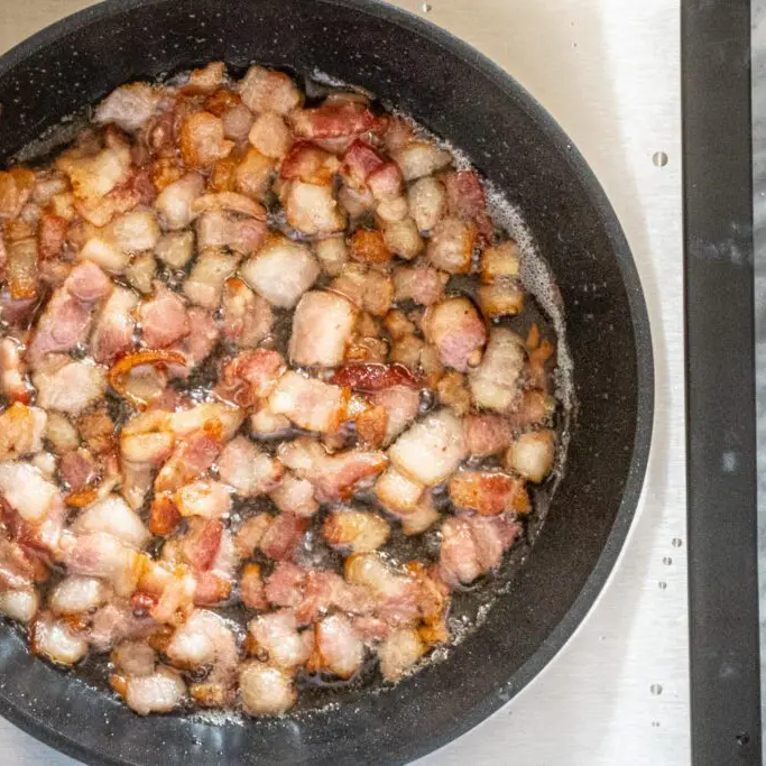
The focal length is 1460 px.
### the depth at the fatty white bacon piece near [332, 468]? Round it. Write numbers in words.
forty-eight centimetres

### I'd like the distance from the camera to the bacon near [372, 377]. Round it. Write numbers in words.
forty-eight centimetres

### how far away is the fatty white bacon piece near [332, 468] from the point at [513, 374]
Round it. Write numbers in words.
seven centimetres

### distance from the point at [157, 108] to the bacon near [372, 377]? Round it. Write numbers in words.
twelve centimetres

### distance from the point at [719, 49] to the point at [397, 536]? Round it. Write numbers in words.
nineteen centimetres

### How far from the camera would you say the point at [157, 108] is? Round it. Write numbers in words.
forty-nine centimetres

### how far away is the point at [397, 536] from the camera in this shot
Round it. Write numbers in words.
forty-nine centimetres

